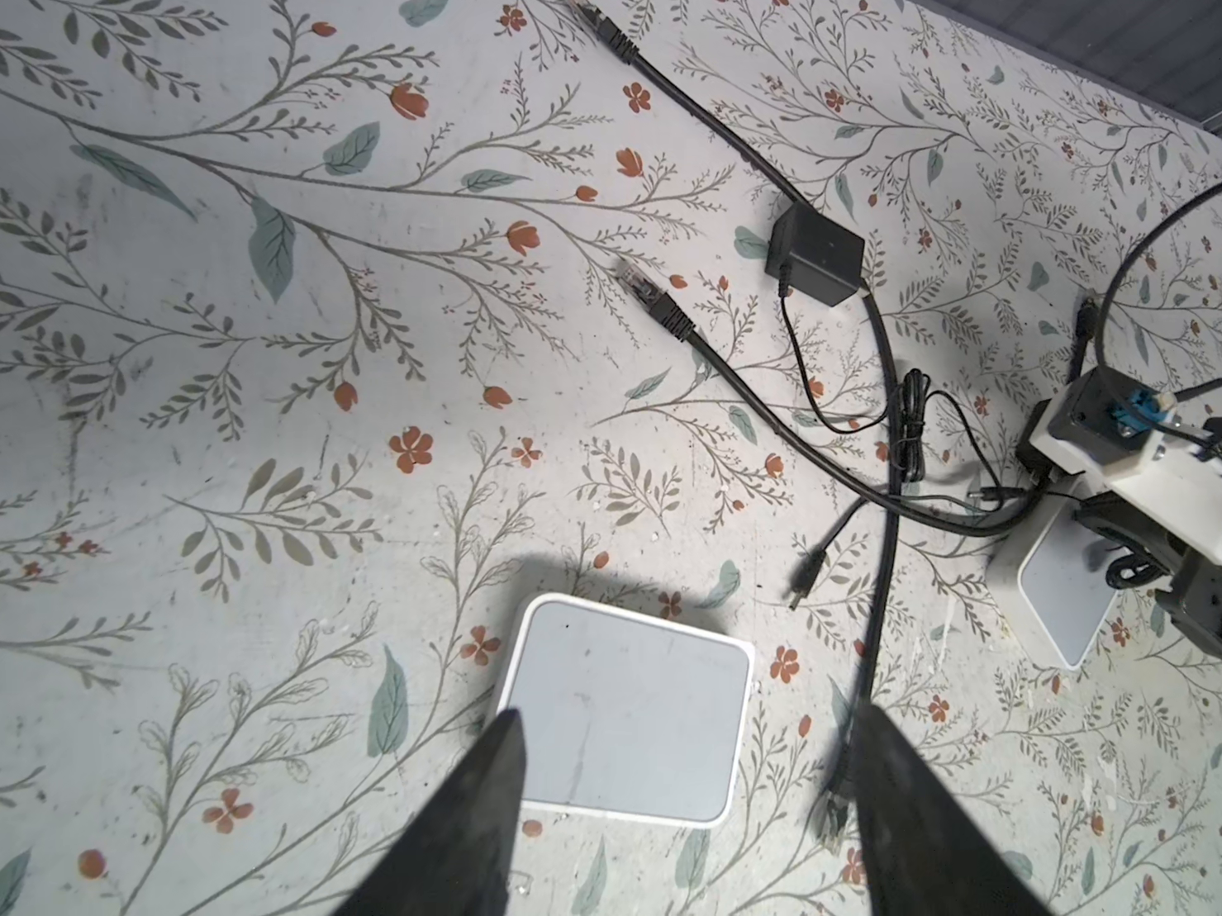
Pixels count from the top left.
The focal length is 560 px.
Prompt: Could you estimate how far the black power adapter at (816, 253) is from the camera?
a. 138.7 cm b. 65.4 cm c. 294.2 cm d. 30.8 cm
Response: d. 30.8 cm

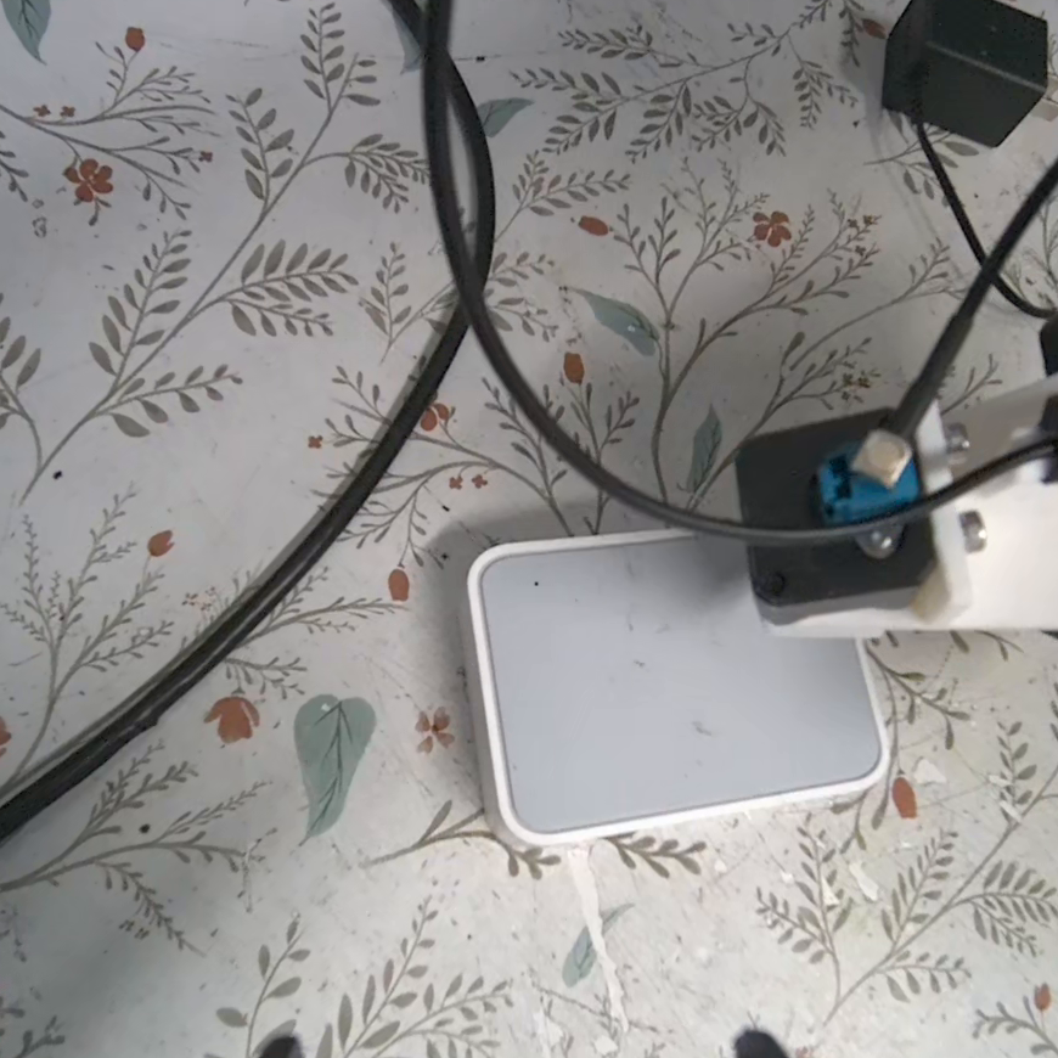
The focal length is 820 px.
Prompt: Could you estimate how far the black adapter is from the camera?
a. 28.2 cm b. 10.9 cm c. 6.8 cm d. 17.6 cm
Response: a. 28.2 cm

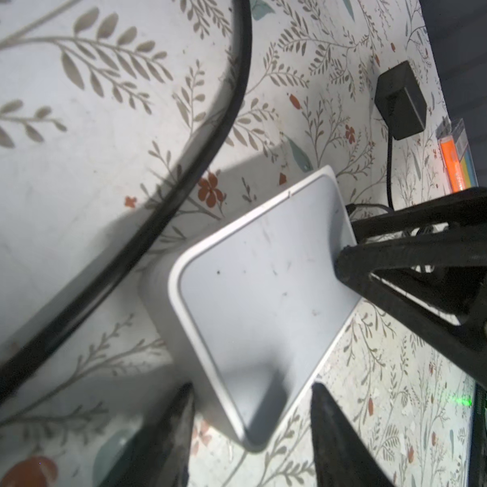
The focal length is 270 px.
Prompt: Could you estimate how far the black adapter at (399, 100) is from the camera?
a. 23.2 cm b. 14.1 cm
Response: a. 23.2 cm

